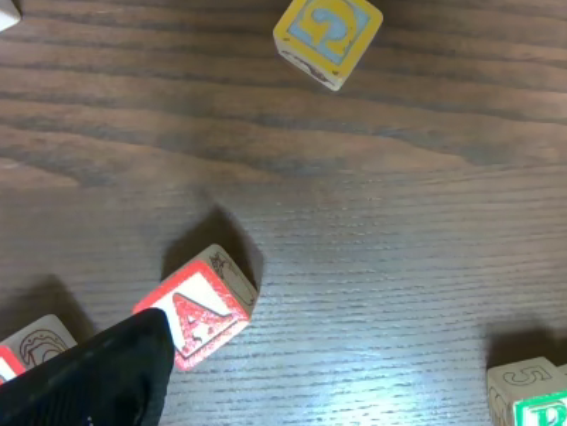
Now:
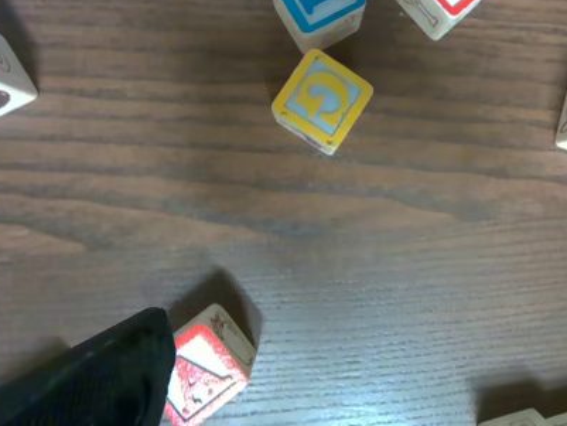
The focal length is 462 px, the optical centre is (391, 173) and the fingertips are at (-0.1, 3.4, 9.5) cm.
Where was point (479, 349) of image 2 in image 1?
[487, 296]
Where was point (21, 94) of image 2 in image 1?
[2, 15]
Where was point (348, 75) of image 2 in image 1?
[356, 0]
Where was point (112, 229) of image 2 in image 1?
[106, 165]
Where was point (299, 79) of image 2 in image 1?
[302, 3]
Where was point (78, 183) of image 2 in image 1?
[68, 115]
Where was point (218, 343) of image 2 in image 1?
[218, 281]
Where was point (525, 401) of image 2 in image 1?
[534, 348]
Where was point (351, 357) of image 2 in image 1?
[355, 301]
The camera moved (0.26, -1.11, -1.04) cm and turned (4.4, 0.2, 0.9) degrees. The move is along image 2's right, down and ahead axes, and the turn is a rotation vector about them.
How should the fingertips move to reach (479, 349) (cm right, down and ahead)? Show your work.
Same point in image 1: (487, 296)
Lens distortion: small
Corrected for the turn = (487, 296) rotated by (-4.4, -0.2, -0.9) degrees = (490, 333)
Parallax in y = 333 - 349 = -16 px
Pixels from centre = 333 - 173 = 160 px
Depth = (focal length * move down - pixels from centre * move ahead) / parallax = (462 * (-1.11) - 160 * (-1.04)) / (-16) = (-512.82 - (-166.4)) / (-16) = -346.42 / (-16) = 21.7 cm
Right of the camera = (x - centre x) * depth / focal length = (479 - 391) * 21.7 / 462 = 4.1 cm
Down from the camera = (y - centre y) * depth / focal length = (349 - 173) * 21.7 / 462 = 8.3 cm
Offset = (right, down, depth) - fingertips = (4.1, 8.3, 21.7) - (-0.1, 3.4, 9.5) = (4.2, 4.9, 12.2) cm
Between the fingers? no
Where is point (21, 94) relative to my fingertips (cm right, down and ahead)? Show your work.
Same point in image 1: (2, 15)
Lens distortion: small
Corrected for the turn = (2, 15) rotated by (-4.4, -0.2, -0.9) degrees = (6, 59)
Parallax in y = 59 - 94 = -35 px
Pixels from centre = 59 - 173 = -114 px
Depth = (focal length * move down - pixels from centre * move ahead) / parallax = (462 * (-1.11) - (-114) * (-1.04)) / (-35) = (-512.82 - 118.56) / (-35) = -631.38 / (-35) = 18.0 cm
Right of the camera: about -14.6 cm
Down from the camera: about -3.1 cm
Offset = (right, down, depth) - fingertips = (-14.6, -3.1, 18.0) - (-0.1, 3.4, 9.5) = (-14.5, -6.5, 8.5) cm
Between the fingers? no
